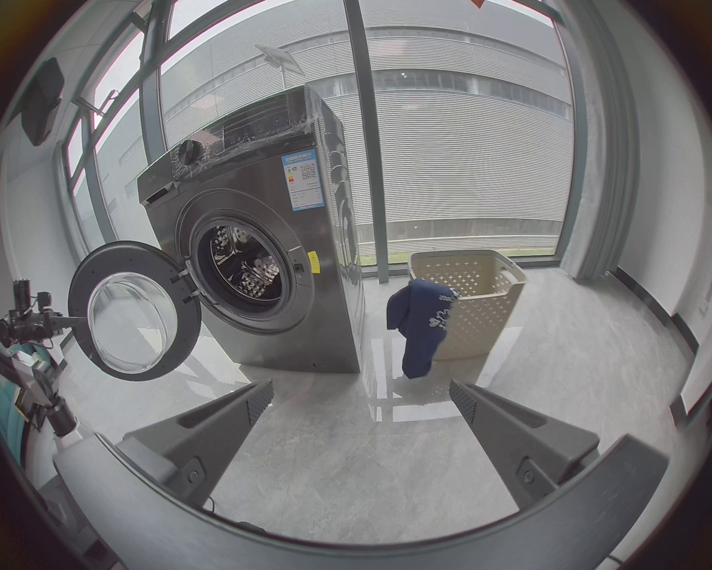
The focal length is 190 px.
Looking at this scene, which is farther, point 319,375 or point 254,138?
point 319,375

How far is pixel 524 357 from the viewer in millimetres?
601

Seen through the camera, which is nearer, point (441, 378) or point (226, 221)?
point (226, 221)

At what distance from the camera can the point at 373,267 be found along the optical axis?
1271mm

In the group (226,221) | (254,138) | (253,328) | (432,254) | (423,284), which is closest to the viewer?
(254,138)

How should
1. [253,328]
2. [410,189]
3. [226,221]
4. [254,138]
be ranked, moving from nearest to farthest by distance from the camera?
[254,138], [226,221], [253,328], [410,189]

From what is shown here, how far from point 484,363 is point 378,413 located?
448mm

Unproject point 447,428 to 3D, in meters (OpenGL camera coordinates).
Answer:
(0.281, -0.444, -0.474)

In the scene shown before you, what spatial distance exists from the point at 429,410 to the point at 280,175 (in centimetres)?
75.9

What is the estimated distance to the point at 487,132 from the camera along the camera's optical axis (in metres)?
0.778

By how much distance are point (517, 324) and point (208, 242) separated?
1290 millimetres

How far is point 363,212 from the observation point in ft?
3.491

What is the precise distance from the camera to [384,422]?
1.731 feet

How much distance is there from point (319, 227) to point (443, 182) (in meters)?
0.950

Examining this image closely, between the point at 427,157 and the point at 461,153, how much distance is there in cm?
20.7

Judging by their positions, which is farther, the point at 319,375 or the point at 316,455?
the point at 319,375

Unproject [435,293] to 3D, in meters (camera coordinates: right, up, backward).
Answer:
(0.207, -0.025, -0.487)

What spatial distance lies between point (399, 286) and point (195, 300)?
3.325ft

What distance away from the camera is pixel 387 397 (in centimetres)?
60.0

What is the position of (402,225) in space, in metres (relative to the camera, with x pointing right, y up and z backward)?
(0.282, 0.363, -1.133)

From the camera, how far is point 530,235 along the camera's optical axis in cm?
108.2

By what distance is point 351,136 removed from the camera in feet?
2.740

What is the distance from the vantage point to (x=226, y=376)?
71.8 cm
